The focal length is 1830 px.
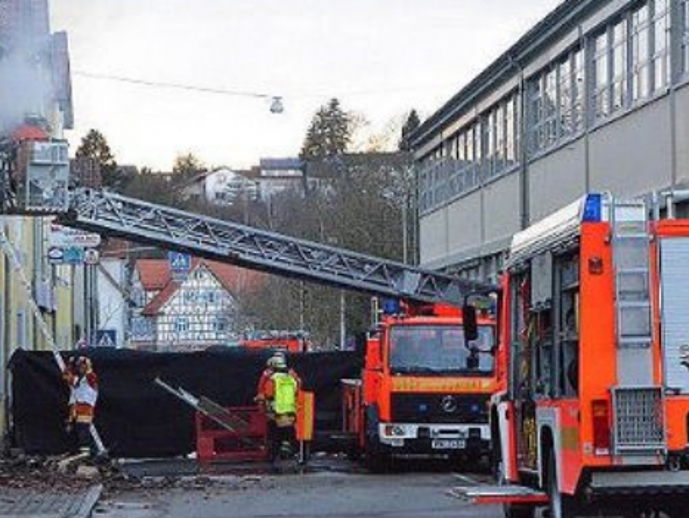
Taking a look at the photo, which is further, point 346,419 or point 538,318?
point 346,419

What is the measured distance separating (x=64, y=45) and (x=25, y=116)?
75.1 ft

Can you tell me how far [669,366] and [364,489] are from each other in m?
10.9

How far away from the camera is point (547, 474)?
52.3 feet

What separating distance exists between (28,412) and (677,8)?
1303 centimetres

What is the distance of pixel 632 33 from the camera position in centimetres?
3378

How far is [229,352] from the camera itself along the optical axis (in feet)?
107

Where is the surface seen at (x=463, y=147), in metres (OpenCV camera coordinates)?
(3.59, -3.37, 55.06)

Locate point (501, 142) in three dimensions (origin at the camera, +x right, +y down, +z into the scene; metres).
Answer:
(4.14, -3.05, 48.00)

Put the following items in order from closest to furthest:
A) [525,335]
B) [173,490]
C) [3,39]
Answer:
[525,335], [173,490], [3,39]

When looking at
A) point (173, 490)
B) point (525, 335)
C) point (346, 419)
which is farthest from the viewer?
point (346, 419)

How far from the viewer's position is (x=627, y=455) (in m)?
14.2

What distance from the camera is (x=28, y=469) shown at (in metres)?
27.4

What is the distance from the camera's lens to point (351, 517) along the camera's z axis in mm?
19969

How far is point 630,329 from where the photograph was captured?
1432 centimetres

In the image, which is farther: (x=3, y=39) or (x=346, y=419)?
(x=3, y=39)

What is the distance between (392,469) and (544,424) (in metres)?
13.4

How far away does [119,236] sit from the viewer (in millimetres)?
36867

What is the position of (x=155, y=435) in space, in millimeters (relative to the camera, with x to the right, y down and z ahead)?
(-3291, 3084, 31978)

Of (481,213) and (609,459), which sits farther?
(481,213)

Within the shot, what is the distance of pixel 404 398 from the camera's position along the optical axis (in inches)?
1107

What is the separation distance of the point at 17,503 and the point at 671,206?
33.0 ft

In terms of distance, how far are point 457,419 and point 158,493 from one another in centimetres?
547
